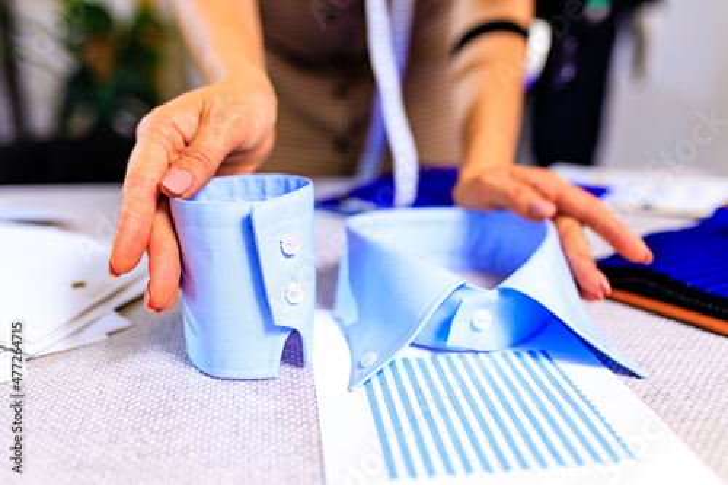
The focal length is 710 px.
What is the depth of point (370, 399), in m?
0.340
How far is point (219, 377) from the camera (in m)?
0.360
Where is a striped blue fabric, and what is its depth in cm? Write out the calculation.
Location: (487, 415)
Opposite edges: (370, 404), (620, 439)
Apparent size = sqrt((620 - 370)^2 + (439 - 404)^2) = 252 px
True size: about 11.5 cm
Depth = focal length * true size / apparent size = 710 * 11.5 / 252 = 32.4 cm
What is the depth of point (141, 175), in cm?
35.0
